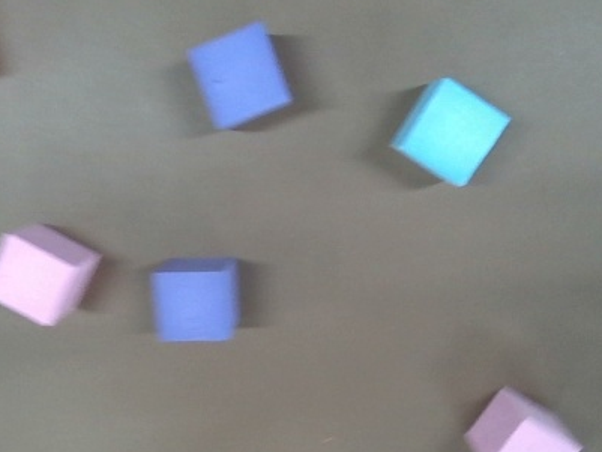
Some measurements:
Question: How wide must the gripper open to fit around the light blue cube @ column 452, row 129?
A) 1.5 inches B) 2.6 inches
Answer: B

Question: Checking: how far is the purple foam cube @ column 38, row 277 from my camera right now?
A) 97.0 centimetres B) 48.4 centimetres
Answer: B

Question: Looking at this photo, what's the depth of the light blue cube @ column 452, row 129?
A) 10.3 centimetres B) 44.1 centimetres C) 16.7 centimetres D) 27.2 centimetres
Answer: B

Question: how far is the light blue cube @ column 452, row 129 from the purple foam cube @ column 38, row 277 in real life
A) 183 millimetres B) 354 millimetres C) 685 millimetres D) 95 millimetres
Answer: B

